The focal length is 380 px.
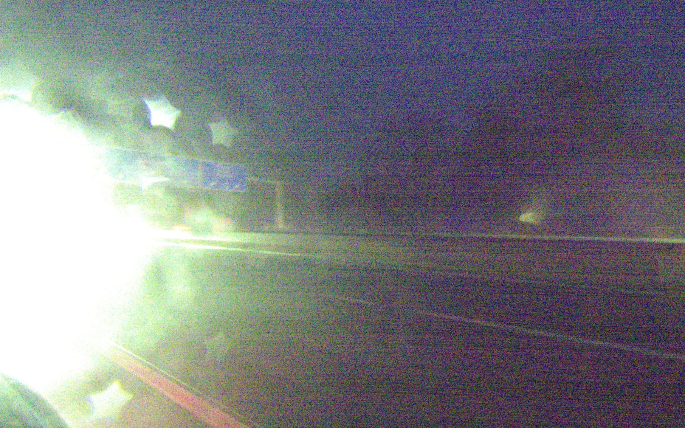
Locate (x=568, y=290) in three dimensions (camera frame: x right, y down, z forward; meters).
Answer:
(4.36, 1.43, 7.39)

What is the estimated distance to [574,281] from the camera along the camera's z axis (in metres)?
8.37

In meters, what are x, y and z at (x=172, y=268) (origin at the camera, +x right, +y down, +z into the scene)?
(-5.15, 1.59, 11.28)

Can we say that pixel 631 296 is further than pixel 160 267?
No

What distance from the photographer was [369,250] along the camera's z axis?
12392mm

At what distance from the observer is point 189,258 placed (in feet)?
45.7

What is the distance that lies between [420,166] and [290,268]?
131 feet

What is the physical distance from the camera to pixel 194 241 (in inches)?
776

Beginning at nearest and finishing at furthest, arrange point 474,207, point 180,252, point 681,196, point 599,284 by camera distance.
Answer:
point 599,284, point 180,252, point 681,196, point 474,207

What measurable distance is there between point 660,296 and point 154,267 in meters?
12.4

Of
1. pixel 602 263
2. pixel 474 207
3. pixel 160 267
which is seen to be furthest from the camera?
pixel 474 207

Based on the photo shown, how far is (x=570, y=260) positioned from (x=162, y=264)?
11647 millimetres

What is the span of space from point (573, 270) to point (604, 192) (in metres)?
40.8

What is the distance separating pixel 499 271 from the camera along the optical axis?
31.5 ft

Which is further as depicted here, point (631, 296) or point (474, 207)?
point (474, 207)

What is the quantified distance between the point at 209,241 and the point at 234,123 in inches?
703

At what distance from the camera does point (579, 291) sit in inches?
281

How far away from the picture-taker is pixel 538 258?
9.25 m

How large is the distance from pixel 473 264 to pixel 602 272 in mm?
2770

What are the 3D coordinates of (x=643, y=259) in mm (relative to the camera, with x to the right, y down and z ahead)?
(6263, 915, 8015)

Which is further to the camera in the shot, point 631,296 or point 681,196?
point 681,196

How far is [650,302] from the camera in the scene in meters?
6.43

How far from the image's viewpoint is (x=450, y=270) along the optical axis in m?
10.3
